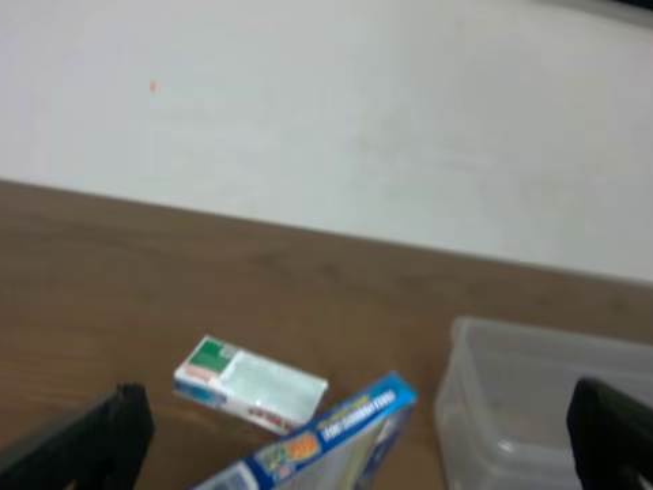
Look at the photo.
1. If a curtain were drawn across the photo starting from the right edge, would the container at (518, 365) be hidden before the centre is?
yes
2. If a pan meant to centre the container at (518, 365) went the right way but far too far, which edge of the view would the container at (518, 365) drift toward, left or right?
left
